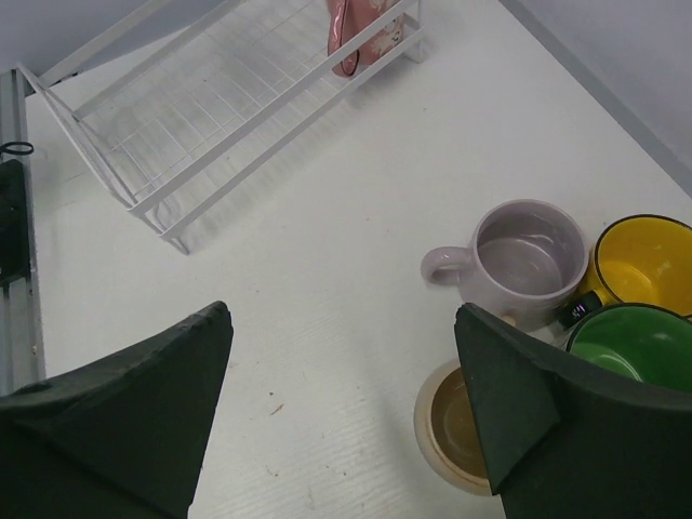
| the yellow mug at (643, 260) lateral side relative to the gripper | Right |
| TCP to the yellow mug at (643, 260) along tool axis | 16.1 centimeters |
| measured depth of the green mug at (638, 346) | 33.2 centimeters |
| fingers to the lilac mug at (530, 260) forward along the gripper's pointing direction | 18.9 centimeters |
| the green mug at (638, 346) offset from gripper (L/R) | Right 23.3 centimeters |
